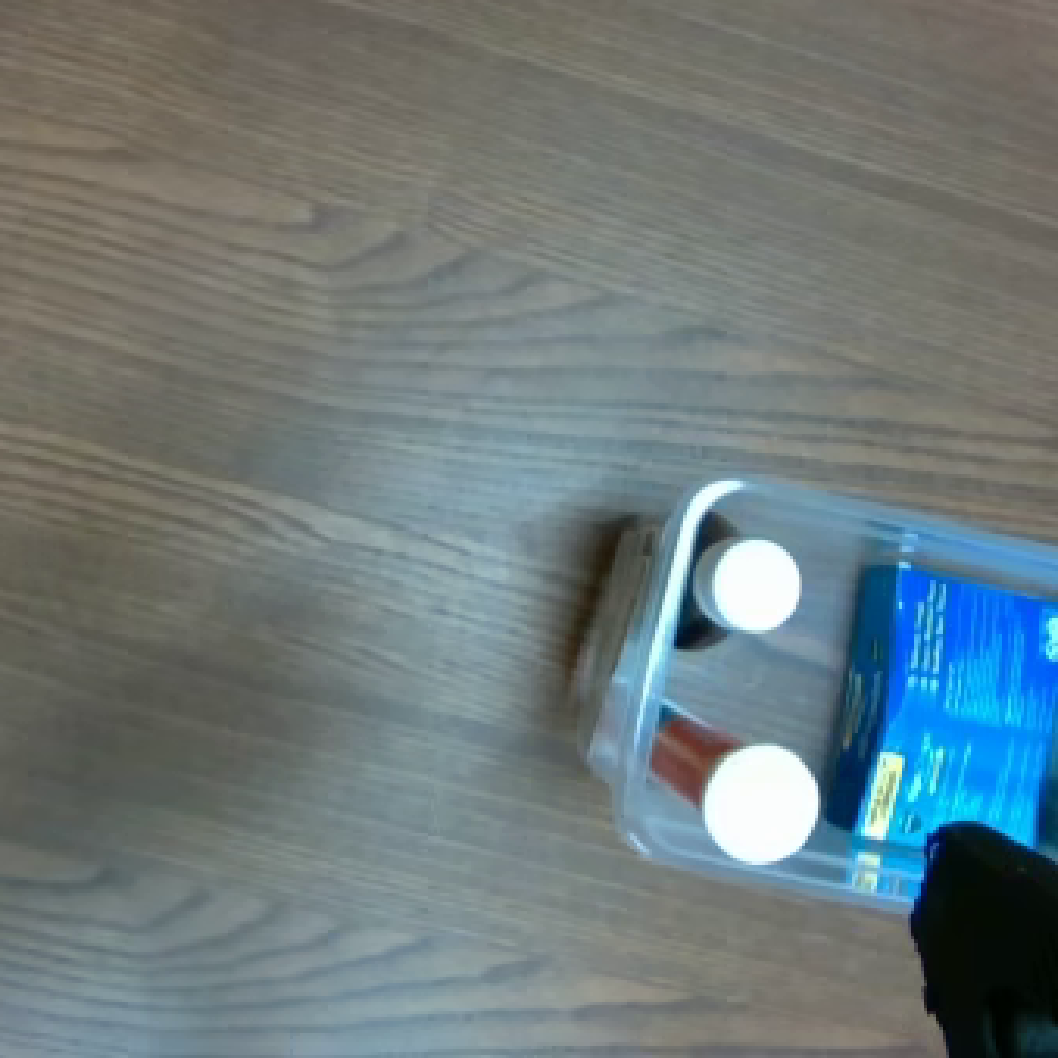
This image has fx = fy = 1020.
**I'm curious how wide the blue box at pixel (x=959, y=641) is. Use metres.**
Approximately 0.084 meters.

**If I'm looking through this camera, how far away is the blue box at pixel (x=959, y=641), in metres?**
Approximately 0.414 meters.

